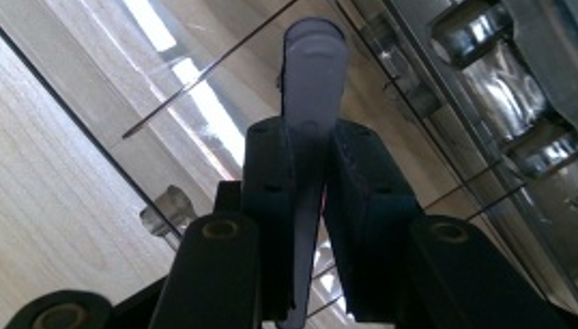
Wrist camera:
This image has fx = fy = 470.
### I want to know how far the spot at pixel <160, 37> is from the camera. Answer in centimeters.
About 16.0 centimeters.

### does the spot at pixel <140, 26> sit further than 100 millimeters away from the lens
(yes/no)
Yes.

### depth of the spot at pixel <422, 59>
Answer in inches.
About 6.5 inches.

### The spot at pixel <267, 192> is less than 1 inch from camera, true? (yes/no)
No.

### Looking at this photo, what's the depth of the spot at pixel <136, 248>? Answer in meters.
About 0.181 meters.

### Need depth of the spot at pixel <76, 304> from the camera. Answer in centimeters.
About 6.1 centimeters.

